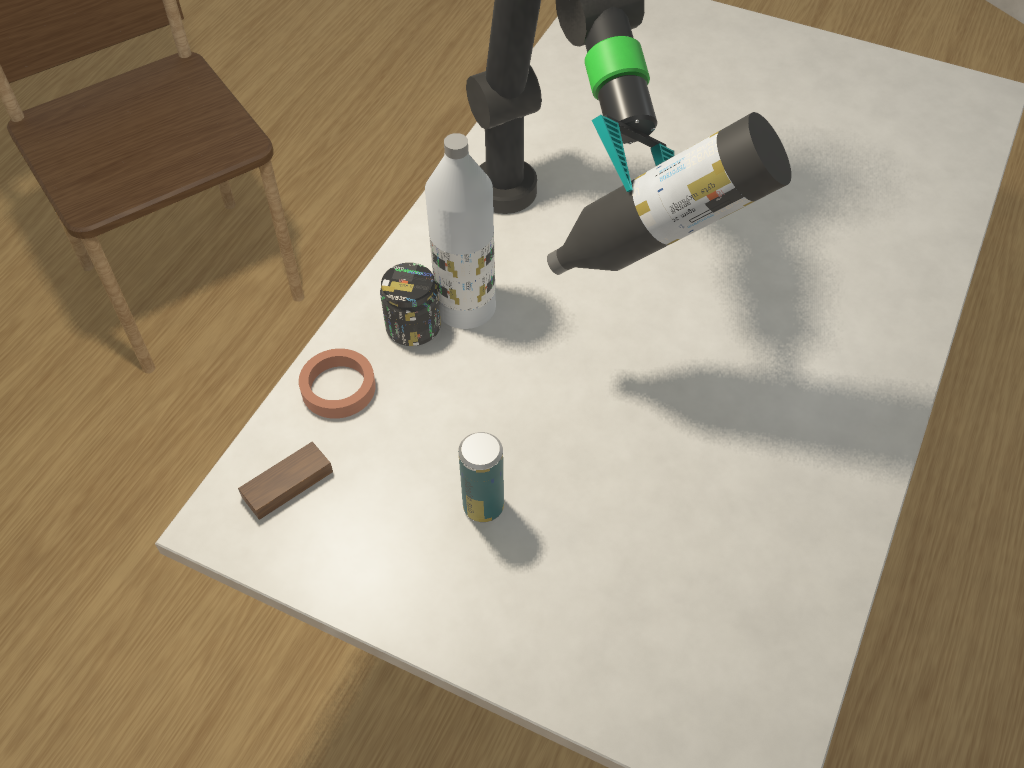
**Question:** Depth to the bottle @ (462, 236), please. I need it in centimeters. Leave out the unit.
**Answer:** 139

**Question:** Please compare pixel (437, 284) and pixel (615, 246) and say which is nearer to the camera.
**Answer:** pixel (615, 246)

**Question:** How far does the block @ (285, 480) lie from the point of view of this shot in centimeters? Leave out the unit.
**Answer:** 136

